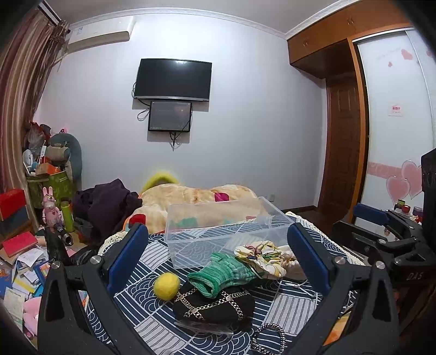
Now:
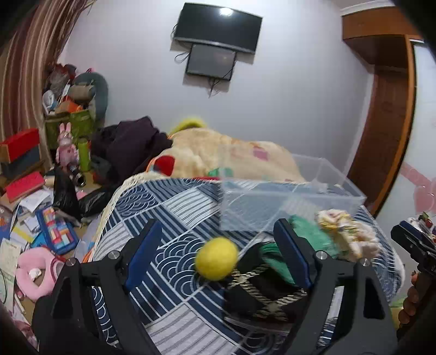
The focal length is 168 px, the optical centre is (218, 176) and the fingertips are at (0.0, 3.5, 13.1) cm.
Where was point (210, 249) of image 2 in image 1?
[160, 280]
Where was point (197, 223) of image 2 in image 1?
[158, 266]
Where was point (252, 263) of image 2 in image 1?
[189, 287]
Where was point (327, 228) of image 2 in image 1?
[240, 258]
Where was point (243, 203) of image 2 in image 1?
[192, 247]
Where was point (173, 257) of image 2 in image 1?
[142, 289]
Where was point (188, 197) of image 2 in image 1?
[152, 248]
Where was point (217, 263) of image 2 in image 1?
[164, 287]
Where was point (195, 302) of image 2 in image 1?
[157, 315]
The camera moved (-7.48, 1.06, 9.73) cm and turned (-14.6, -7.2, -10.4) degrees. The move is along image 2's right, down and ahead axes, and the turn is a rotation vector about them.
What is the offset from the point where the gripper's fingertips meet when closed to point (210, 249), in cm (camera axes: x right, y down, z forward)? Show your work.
Same point in image 1: (160, 280)
Lens distortion: too large to triangulate
Depth ≈ 15.7 cm
Right of the camera ≈ -0.8 cm
Down from the camera ≈ 7.3 cm
Offset = (right, down, depth) − fingertips = (-0.8, 7.3, 15.7) − (0.0, 3.5, 13.1) = (-0.8, 3.8, 2.6) cm
Between the fingers? no
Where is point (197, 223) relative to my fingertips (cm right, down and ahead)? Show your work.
Same point in image 1: (158, 266)
Lens distortion: too large to triangulate
Depth ≈ 23.8 cm
Right of the camera ≈ -3.1 cm
Down from the camera ≈ 6.9 cm
Offset = (right, down, depth) − fingertips = (-3.1, 6.9, 23.8) − (0.0, 3.5, 13.1) = (-3.1, 3.4, 10.7) cm
Between the fingers? no
